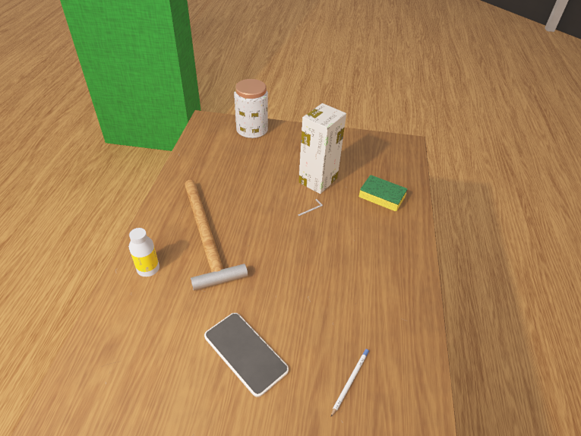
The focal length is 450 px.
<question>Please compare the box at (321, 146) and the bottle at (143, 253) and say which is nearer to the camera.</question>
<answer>The bottle</answer>
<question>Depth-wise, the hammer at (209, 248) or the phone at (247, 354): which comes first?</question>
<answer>The phone</answer>
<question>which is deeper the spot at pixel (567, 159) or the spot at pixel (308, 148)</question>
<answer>The spot at pixel (567, 159)</answer>
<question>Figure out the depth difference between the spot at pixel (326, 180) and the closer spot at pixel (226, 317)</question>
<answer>254 mm</answer>
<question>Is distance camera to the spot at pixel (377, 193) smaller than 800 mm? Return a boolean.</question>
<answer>False</answer>
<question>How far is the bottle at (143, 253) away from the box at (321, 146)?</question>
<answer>446 mm</answer>
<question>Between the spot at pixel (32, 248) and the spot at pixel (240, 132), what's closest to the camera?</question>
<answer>The spot at pixel (240, 132)</answer>
